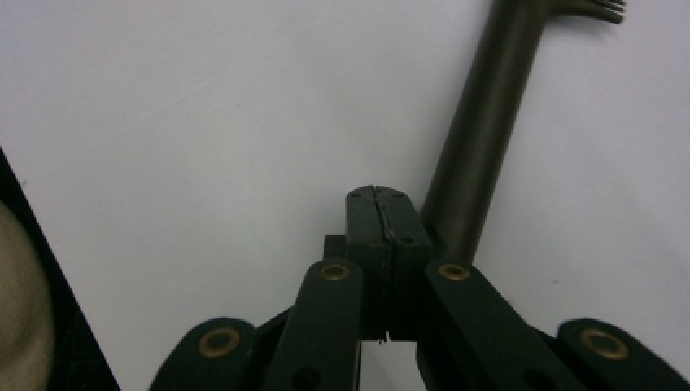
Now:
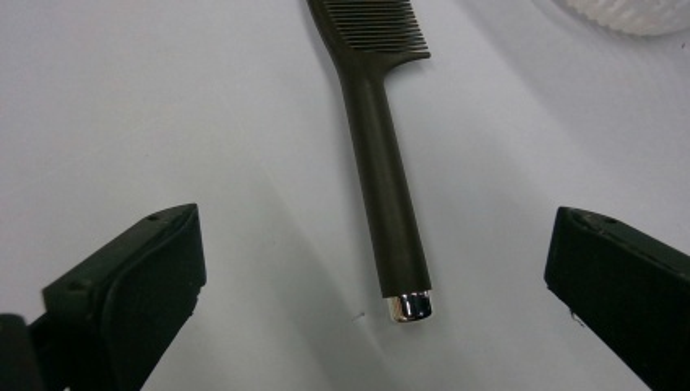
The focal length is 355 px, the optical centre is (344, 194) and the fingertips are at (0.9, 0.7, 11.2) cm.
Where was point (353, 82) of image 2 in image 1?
[509, 2]
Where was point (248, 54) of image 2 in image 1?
out of view
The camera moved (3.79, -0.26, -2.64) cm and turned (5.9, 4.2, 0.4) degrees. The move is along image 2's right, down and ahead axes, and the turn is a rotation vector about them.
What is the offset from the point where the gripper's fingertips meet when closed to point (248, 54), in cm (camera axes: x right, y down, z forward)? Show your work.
In image 1: out of view, so can't triangulate
Estimated depth ≈ 16.8 cm
Right of the camera = (x - centre x) · depth / focal length = (248 - 344) · 16.8 / 355 = -4.5 cm
Down from the camera = (y - centre y) · depth / focal length = (54 - 194) · 16.8 / 355 = -6.6 cm
Offset = (right, down, depth) - fingertips = (-4.5, -6.6, 16.8) - (0.9, 0.7, 11.2) = (-5.4, -7.3, 5.6) cm
Between the fingers? no
